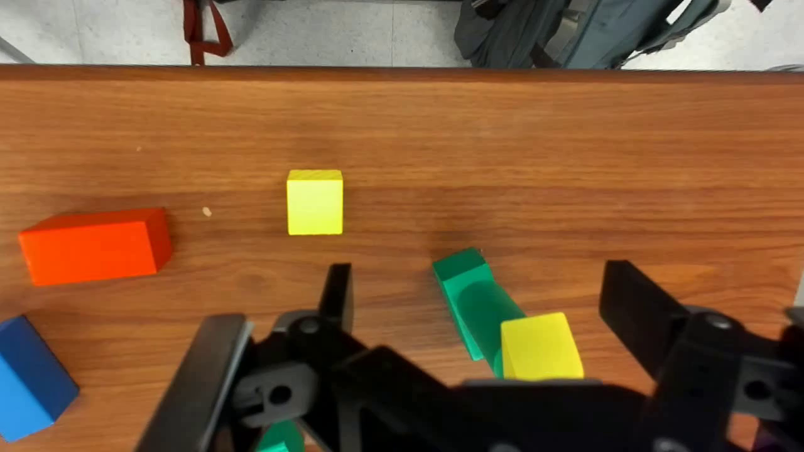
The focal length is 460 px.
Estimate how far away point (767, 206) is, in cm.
31.6
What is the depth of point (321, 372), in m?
0.10
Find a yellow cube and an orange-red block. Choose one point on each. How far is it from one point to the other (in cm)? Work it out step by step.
Yellow cube: pixel (314, 184), depth ≈ 24.1 cm
Orange-red block: pixel (107, 245), depth ≈ 23.5 cm
Gap in the image plane ≈ 10.9 cm
Depth gap = 24.1 - 23.5 = 0.6 cm
Straight-line distance = sqrt(gap in the image plane^2 + depth gap^2) = sqrt(10.9^2 + 0.6^2) = 10.9 cm
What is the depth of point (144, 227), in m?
0.24
